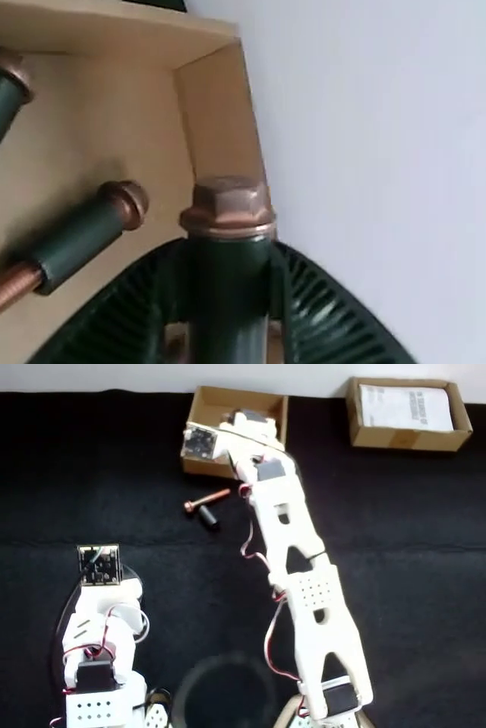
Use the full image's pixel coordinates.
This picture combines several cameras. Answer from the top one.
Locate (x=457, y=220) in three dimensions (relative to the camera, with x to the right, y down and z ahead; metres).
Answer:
(0.102, 0.018, 0.251)

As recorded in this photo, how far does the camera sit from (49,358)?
0.091 m

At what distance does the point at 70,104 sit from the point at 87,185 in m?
0.037

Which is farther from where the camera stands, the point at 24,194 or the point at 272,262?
the point at 24,194

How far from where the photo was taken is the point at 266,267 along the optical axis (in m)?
0.122

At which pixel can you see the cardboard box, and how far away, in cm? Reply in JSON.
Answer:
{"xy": [211, 104], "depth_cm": 29.2}

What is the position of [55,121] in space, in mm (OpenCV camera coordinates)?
(-82, -26, 231)

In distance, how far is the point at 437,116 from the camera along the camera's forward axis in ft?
0.785

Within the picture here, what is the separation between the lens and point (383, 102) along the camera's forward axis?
9.77 inches

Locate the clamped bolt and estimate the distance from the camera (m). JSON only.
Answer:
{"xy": [227, 206], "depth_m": 0.117}

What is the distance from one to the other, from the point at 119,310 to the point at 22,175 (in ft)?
0.432

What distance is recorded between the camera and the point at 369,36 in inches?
9.48

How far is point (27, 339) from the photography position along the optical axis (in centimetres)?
20.6

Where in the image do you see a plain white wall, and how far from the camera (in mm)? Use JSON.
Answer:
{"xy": [440, 63], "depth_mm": 232}

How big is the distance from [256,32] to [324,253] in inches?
4.85

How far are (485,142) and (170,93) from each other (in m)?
0.167

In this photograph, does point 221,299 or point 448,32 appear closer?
point 221,299

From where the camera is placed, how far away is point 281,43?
10.24 inches

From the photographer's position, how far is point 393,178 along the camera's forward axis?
25.8 cm

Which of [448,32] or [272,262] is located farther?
[448,32]
